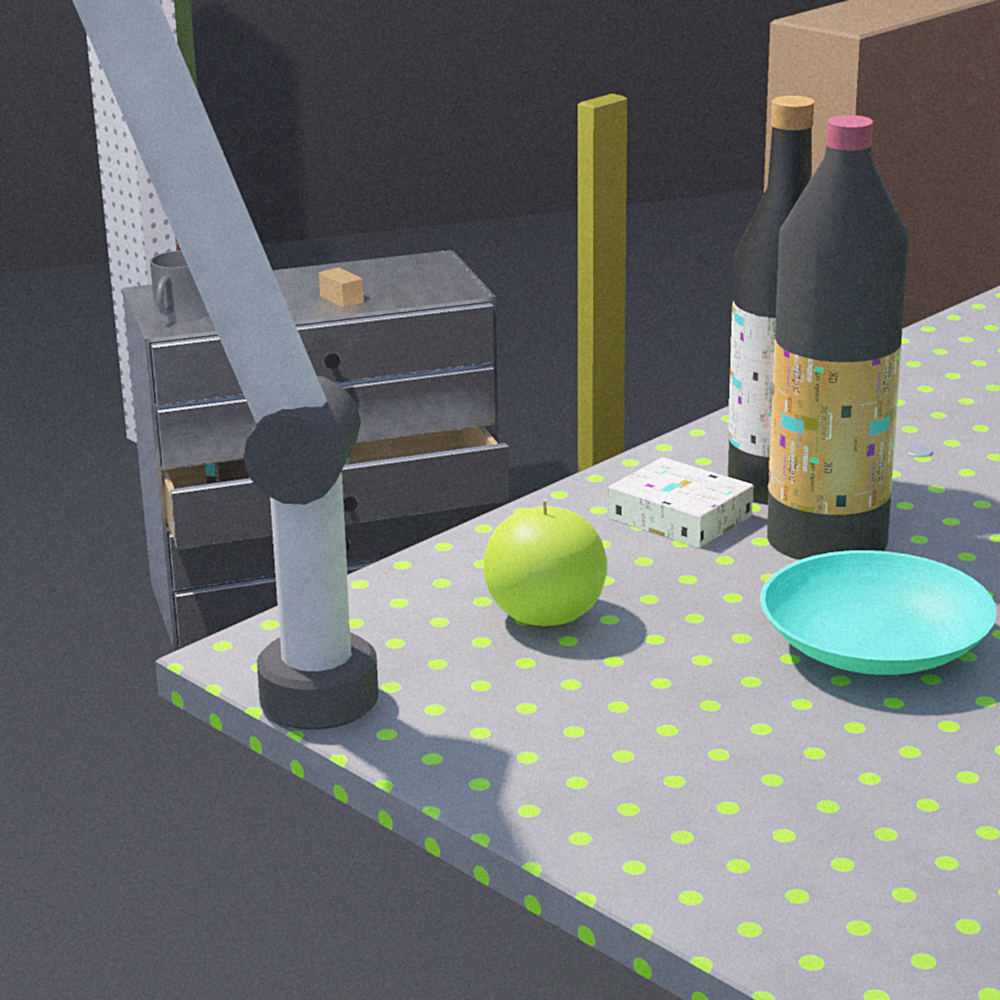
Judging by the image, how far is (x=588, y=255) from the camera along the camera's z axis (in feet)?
10.990

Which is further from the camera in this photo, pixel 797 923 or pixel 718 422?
pixel 718 422

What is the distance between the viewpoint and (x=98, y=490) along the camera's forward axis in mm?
3688

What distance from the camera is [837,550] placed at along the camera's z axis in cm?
149.4

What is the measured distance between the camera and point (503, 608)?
1408 mm

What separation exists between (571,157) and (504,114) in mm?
207

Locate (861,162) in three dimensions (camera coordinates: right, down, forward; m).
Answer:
(0.242, -0.226, 1.404)

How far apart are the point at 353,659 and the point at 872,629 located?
1.155 feet

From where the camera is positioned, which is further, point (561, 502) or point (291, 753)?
point (561, 502)

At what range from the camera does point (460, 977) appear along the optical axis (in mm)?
2442

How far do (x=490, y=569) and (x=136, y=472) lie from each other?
2443 mm

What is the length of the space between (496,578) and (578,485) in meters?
0.250

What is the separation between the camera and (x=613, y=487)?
5.122 feet

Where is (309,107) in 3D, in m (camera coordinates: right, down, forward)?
(-0.438, -0.902, 4.825)

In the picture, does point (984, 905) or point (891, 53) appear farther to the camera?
point (891, 53)

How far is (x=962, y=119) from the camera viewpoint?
294.7cm

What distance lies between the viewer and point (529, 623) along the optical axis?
1.409 m
